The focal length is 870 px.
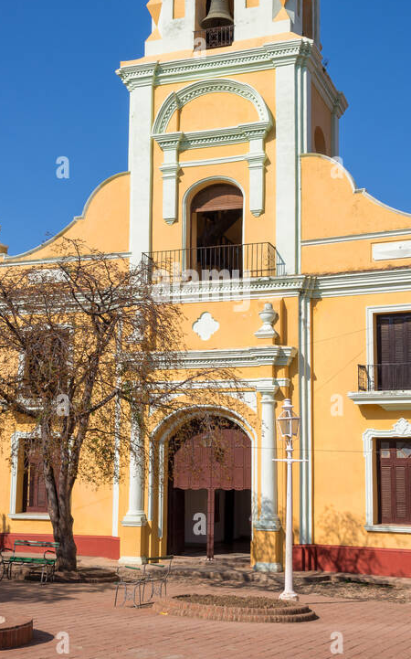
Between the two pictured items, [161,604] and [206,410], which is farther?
[206,410]

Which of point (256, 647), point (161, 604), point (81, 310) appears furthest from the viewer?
point (81, 310)

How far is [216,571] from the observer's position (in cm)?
1931

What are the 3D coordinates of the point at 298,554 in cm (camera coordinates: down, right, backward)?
(506, 209, -1973)

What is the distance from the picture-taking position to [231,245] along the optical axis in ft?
71.3

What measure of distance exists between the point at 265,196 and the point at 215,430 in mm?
5871

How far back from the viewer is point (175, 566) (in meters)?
20.3

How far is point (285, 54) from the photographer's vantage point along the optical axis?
2144cm

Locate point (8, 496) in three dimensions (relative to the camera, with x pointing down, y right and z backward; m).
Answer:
(4.43, -5.22, -23.17)

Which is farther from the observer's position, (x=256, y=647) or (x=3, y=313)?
(x=3, y=313)

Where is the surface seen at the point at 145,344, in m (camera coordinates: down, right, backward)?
(0.32, -1.30, -19.01)

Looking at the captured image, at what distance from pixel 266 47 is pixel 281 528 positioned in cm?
1157

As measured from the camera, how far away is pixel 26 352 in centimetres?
1782

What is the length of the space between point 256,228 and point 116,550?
858 centimetres

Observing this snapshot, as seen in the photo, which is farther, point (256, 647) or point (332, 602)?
point (332, 602)

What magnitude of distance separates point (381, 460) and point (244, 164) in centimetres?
793

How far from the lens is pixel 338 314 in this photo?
66.8 ft

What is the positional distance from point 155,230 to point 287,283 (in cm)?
397

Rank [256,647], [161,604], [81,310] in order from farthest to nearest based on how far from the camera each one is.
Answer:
[81,310]
[161,604]
[256,647]

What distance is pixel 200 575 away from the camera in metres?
19.1

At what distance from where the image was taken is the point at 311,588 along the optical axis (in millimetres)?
18276

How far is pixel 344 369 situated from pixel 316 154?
5185mm

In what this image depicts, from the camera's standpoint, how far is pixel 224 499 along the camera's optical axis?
27.1 metres
